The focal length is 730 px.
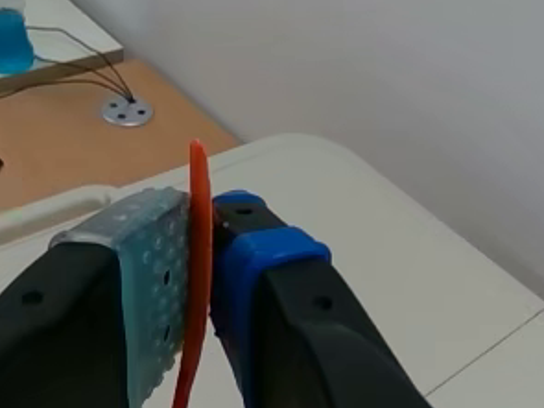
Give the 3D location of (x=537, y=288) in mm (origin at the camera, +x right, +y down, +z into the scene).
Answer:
(266, 85, 725)

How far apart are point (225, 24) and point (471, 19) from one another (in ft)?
1.270

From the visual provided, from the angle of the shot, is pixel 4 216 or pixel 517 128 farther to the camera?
pixel 517 128

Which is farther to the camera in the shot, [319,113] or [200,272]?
[319,113]

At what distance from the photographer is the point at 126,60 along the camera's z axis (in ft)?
3.803

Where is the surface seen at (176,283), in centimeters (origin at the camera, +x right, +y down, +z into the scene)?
(-1.6, 1.3, 12.0)

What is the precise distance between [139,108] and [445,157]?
0.483 meters

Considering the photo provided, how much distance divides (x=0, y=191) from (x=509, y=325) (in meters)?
0.622

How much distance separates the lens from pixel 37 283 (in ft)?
0.300

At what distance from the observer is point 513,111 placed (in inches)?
26.73

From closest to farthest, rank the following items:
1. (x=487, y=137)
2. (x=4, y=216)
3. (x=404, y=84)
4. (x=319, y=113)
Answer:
(x=4, y=216)
(x=487, y=137)
(x=404, y=84)
(x=319, y=113)

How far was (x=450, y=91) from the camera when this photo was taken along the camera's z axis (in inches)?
28.61

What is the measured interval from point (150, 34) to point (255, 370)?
107.1cm

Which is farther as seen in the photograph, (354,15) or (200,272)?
(354,15)

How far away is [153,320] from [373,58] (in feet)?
2.331

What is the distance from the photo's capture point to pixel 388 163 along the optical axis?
827 mm

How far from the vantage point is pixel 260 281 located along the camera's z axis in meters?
0.102

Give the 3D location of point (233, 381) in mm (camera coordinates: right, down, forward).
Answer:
(-24, 111, 454)

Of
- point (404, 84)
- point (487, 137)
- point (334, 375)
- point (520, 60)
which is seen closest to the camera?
point (334, 375)

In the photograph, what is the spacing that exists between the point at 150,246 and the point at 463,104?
65.3 cm

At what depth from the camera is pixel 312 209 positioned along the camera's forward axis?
0.592 m

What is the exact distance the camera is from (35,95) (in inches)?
40.89

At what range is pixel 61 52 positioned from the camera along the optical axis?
1.113 meters
